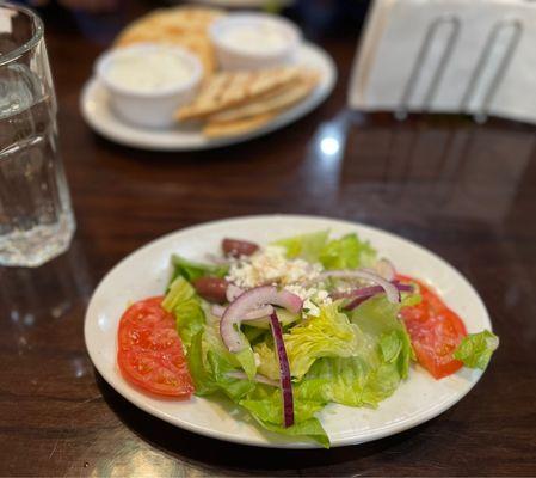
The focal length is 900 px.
the metal napkin holder real width	0.13 m.
est. length of the green lettuce at (250, 393)	0.09 m.
the pita bread wedge at (235, 90) span	0.11 m.
